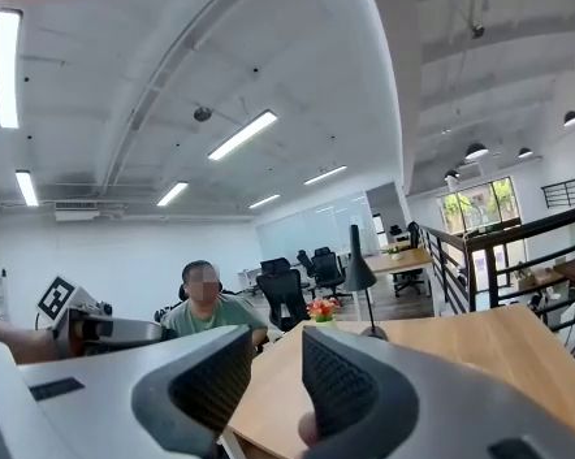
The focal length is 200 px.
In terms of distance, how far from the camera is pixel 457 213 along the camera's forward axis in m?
4.895

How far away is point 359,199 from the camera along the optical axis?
562.9 centimetres

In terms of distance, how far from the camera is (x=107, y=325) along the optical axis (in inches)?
6.26

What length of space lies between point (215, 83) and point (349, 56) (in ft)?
6.509

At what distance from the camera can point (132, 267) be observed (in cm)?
387.8

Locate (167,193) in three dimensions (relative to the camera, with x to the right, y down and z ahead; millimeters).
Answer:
(-2474, -764, 3590)

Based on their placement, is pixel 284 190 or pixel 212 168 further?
pixel 284 190

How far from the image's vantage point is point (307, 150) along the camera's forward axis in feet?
16.452

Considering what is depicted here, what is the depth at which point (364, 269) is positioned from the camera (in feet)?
2.480

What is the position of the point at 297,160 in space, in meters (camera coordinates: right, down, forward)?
(0.290, -1.983, 5.454)

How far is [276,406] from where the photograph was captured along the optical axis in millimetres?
488

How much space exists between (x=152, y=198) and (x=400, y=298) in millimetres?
5820

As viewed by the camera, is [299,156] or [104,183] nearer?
[104,183]

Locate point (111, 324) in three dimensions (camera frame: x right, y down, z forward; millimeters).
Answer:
(-202, 110, 162)

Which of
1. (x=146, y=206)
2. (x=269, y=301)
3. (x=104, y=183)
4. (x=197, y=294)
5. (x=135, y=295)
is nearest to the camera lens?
(x=197, y=294)

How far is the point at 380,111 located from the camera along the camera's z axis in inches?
146.49

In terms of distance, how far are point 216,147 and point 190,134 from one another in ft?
3.692

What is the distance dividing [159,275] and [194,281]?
445.8cm

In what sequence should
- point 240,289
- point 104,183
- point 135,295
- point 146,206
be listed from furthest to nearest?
point 240,289 > point 146,206 > point 135,295 > point 104,183

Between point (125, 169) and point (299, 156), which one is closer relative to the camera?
point (125, 169)

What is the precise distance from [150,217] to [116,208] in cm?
93.0

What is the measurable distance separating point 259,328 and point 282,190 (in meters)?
5.784

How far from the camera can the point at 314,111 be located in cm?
350.7
